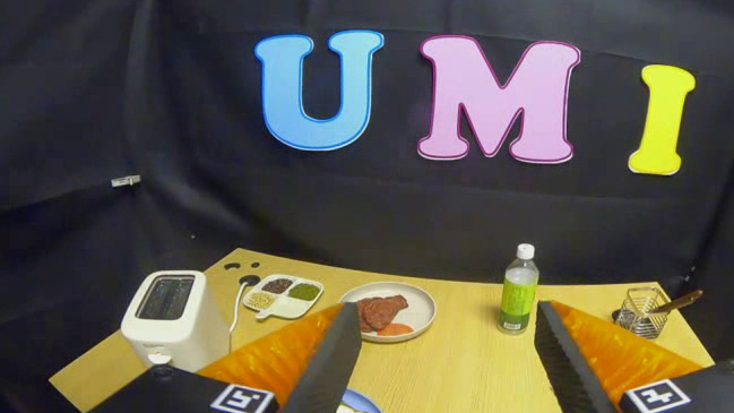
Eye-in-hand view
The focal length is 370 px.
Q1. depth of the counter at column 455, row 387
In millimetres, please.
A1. approx. 517 millimetres

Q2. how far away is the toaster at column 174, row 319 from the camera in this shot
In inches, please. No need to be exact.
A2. approx. 19 inches

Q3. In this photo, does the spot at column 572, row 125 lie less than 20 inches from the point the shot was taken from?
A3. no

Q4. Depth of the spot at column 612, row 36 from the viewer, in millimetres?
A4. approx. 581 millimetres

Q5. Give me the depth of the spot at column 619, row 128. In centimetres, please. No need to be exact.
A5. approx. 65 centimetres

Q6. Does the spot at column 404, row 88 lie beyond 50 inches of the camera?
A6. no

